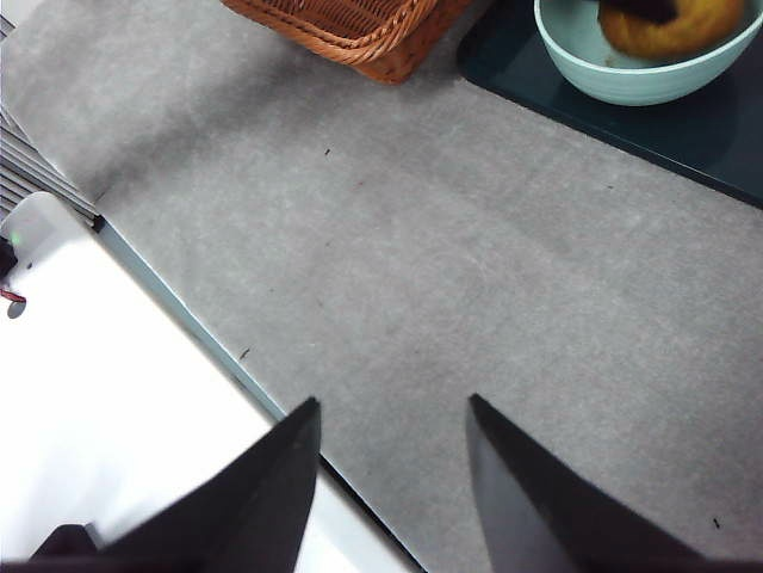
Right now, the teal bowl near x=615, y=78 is 23.8 centimetres from the gripper tips.
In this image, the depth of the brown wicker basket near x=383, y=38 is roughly 33.6 centimetres.
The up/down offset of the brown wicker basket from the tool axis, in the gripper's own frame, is 9.3 centimetres up.
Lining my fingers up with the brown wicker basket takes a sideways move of 0.5 centimetres left.
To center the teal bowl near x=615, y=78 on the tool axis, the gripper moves 11.6 centimetres right and 7.1 centimetres up.
